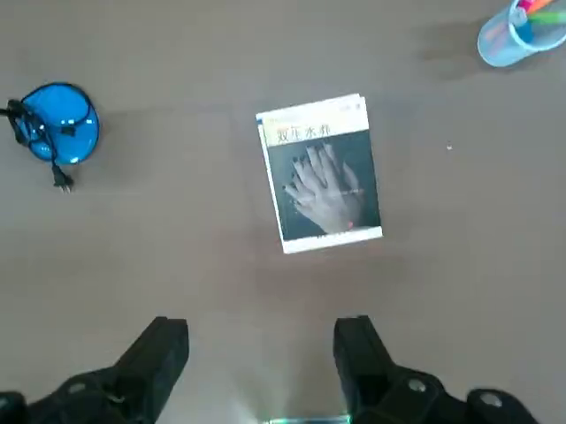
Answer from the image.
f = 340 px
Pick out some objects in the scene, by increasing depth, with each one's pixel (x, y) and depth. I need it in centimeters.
- light blue pen cup: [500, 44]; 51.7 cm
- book: [319, 163]; 55.4 cm
- black power cord: [28, 127]; 58.5 cm
- blue round plate: [59, 105]; 58.8 cm

